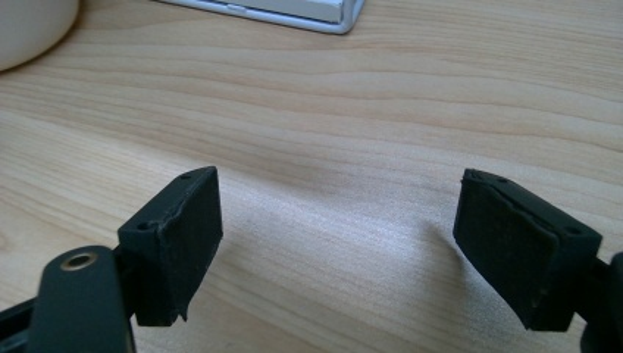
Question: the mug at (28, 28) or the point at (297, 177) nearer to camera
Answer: The point at (297, 177).

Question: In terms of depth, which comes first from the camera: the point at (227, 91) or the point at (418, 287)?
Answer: The point at (418, 287).

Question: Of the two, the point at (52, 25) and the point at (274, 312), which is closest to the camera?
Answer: The point at (274, 312).

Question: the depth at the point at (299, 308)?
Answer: About 9.7 cm.

